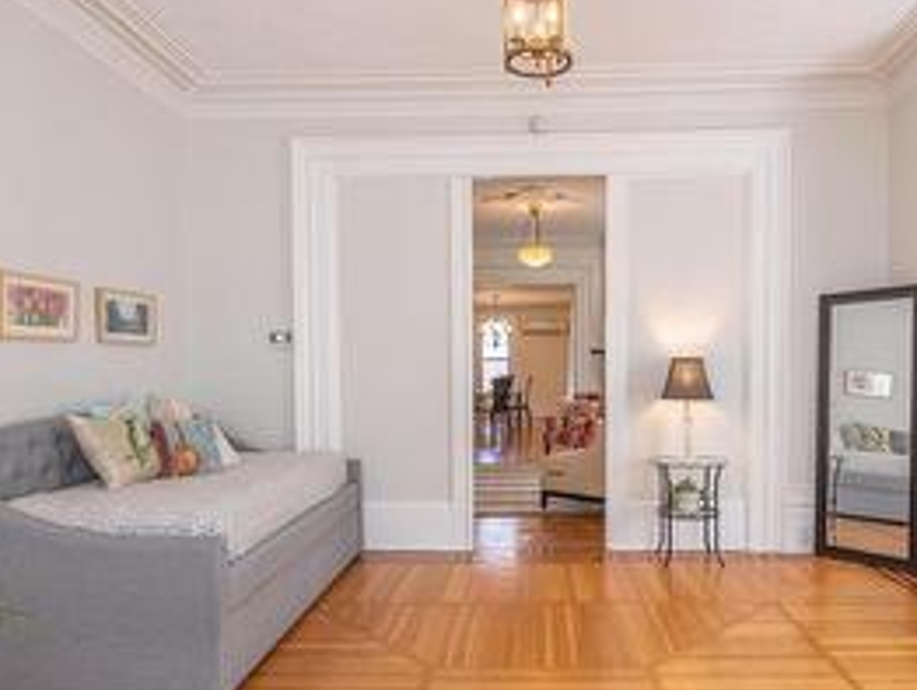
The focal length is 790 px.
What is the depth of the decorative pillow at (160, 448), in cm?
404.3
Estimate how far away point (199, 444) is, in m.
4.27
